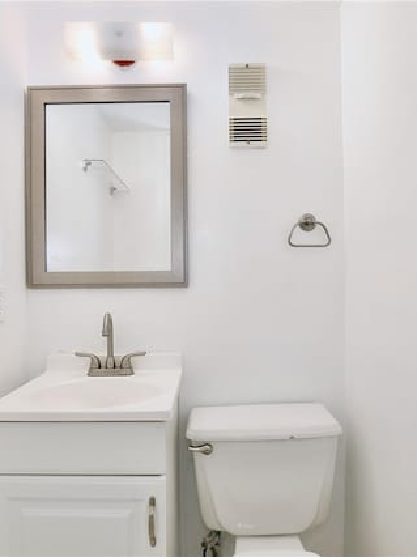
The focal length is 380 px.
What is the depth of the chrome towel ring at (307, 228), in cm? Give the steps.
Edges: (287, 238), (332, 238)
Real size ≈ 16.9 cm
Size in pixels = 332 - 287 = 45 px
Depth = focal length * real size / size in pixels = 380 * 16.9 / 45 = 142.7 cm
